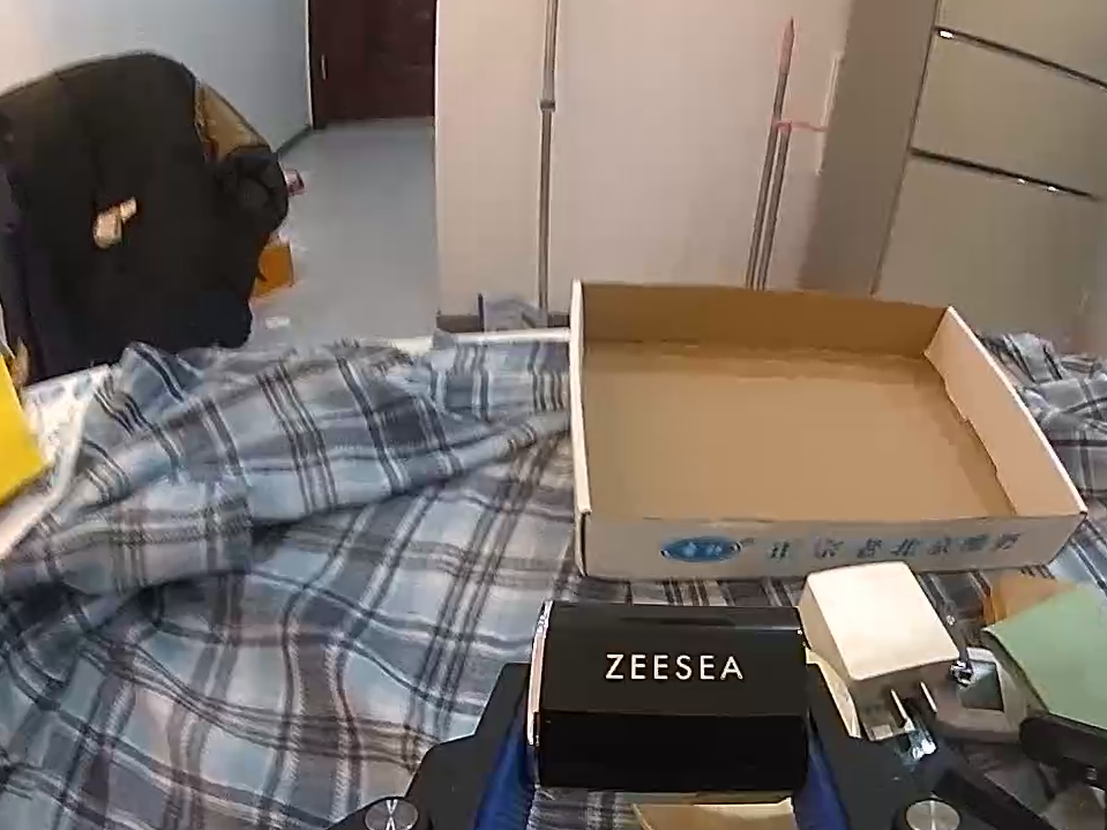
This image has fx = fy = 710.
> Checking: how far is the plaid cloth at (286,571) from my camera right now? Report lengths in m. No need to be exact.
Its depth is about 0.27 m.
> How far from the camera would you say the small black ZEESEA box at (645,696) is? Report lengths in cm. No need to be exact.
It's about 10 cm away.
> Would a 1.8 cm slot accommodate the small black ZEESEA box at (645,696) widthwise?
Nope.
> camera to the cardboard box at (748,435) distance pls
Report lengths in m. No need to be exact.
That's 0.37 m.
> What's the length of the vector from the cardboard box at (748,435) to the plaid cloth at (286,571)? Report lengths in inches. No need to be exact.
Somewhere around 9 in.
